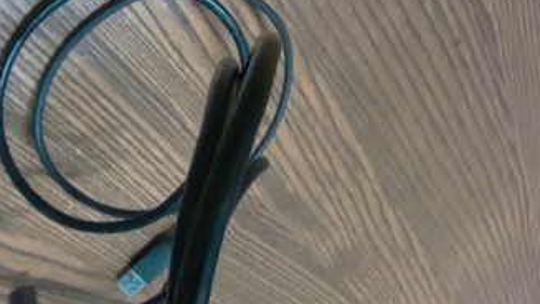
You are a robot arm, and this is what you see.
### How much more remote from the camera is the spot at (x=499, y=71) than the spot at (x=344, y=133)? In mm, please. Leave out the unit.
71

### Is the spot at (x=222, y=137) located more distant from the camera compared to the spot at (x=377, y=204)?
no

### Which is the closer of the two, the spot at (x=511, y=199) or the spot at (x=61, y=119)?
spot at (x=61, y=119)

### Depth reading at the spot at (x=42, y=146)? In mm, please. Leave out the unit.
227

